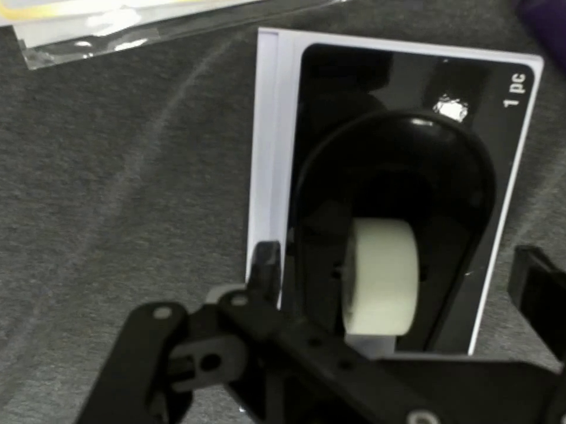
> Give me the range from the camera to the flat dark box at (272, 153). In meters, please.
Roughly 0.209 m from the viewpoint.
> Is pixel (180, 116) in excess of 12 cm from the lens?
yes
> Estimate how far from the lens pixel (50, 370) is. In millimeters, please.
Somewhere near 254 mm.
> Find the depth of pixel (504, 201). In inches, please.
Looks like 8.4 in.
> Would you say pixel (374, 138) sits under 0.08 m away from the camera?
no
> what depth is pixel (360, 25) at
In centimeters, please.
Roughly 19.6 cm.
